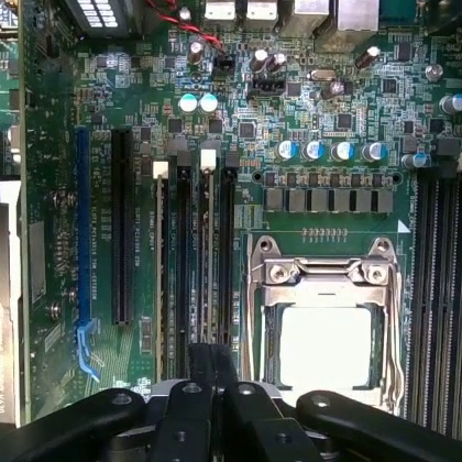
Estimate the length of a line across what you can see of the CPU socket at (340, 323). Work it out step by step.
Physical span: about 7.5 cm
Edges: (243, 322), (400, 325)
Span in pixels = sqrt((400 - 243)^2 + (325 - 322)^2) = 157 px
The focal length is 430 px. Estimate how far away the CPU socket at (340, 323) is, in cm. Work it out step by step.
Depth = focal length * physical span / span in pixels = 430 * 7.5 / 157 = 20.5 cm
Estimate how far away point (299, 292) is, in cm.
20.2
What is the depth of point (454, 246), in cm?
20.5
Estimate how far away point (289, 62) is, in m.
0.200
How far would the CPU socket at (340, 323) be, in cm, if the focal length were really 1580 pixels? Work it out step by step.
Depth = focal length * physical span / span in pixels = 1580 * 7.5 / 157 = 75.5 cm
